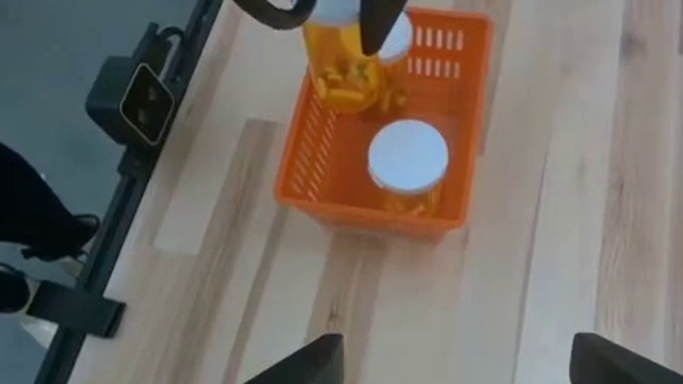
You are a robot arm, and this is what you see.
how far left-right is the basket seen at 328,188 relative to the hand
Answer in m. About 0.066 meters left, I think.
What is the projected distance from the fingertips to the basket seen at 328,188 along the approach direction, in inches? 10.2 inches forward.
